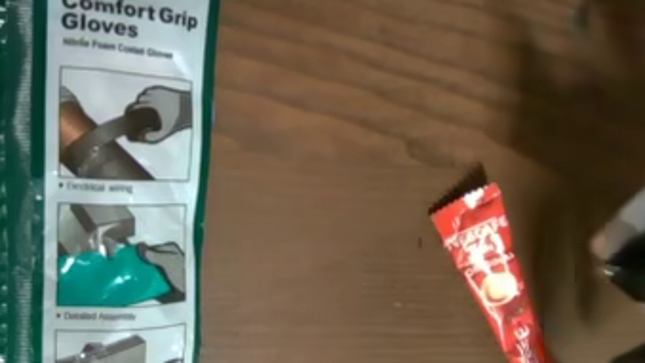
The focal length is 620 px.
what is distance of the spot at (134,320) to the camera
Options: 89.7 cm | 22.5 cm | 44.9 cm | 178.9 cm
22.5 cm

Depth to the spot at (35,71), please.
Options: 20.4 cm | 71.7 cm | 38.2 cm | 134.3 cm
20.4 cm

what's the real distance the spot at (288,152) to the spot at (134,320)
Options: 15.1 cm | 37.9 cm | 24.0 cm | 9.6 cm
9.6 cm

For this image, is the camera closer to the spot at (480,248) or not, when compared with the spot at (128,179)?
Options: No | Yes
No

